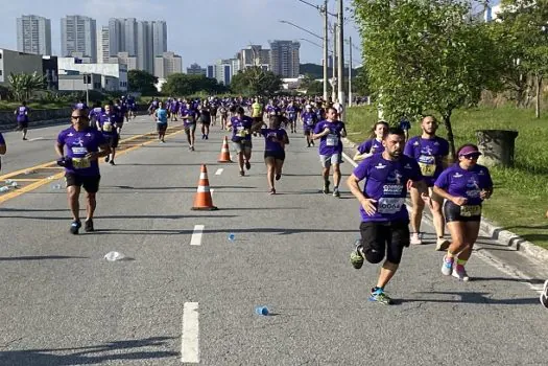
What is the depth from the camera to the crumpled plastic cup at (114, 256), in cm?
906.2
